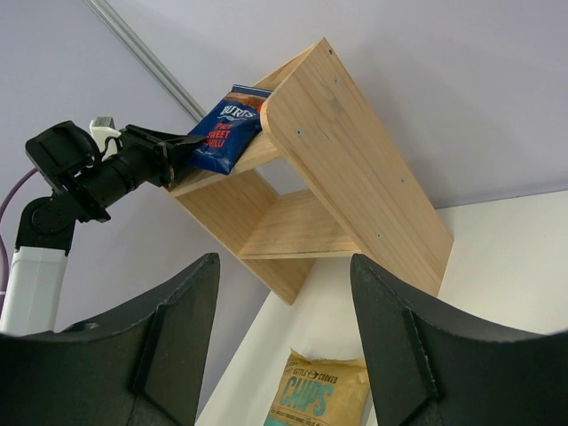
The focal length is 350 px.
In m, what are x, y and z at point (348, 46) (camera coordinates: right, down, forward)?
(0.112, -0.313, 0.635)

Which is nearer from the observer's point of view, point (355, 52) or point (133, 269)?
point (355, 52)

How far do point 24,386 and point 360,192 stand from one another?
1.689ft

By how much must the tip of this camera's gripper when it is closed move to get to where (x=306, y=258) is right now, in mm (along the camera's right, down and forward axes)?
(55, 97, 819)

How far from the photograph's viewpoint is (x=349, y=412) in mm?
551

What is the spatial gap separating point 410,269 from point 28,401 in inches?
24.14

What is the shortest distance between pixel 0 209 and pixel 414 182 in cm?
76.4

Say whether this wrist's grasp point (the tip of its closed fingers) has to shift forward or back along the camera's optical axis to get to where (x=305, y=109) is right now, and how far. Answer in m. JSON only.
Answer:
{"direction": "forward", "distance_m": 0.328}

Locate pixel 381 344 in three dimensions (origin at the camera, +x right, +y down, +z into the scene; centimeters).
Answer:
(2.8, 3.8, 10.4)

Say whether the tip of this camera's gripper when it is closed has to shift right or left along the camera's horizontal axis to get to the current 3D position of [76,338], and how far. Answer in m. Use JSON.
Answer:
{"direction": "left", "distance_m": 0.036}

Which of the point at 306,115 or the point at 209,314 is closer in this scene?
the point at 209,314

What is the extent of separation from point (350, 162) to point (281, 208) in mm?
349

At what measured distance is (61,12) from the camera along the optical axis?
0.79 m

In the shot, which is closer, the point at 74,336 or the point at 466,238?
the point at 74,336

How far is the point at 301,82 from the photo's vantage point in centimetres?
47.8

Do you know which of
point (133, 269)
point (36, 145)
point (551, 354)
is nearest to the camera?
point (551, 354)

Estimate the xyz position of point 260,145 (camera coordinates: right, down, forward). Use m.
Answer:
(-0.040, -0.106, 0.520)

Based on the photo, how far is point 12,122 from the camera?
71.3 cm

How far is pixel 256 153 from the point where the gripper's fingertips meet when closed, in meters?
0.38

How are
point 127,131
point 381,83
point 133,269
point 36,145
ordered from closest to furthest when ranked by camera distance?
1. point 36,145
2. point 127,131
3. point 381,83
4. point 133,269

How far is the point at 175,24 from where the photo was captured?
0.78 m

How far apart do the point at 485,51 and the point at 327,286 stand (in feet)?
1.94

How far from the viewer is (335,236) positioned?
24.33 inches

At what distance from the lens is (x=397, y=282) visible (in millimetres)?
109

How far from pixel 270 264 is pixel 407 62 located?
1.785 feet

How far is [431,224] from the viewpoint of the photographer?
66.6cm

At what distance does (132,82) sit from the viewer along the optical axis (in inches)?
34.42
